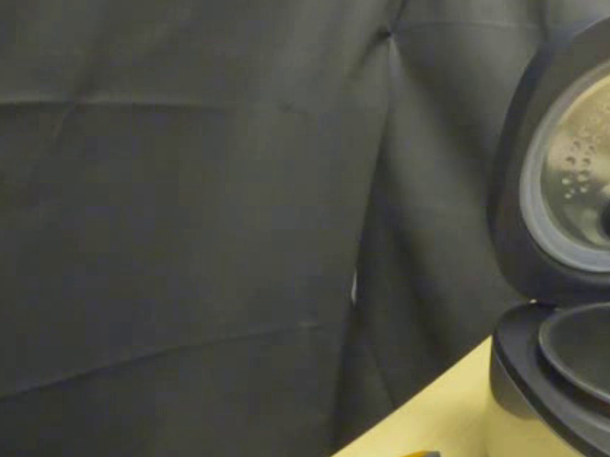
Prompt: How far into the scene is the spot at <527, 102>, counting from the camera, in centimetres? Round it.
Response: 26 cm

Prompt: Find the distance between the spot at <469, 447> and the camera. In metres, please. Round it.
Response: 0.37 m

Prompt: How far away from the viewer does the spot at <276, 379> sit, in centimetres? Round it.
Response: 79 cm

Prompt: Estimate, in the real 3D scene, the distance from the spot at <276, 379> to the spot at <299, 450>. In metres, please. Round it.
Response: 0.18 m

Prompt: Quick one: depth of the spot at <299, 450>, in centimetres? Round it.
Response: 82 cm

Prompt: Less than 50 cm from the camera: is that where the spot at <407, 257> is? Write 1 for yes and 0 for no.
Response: 0

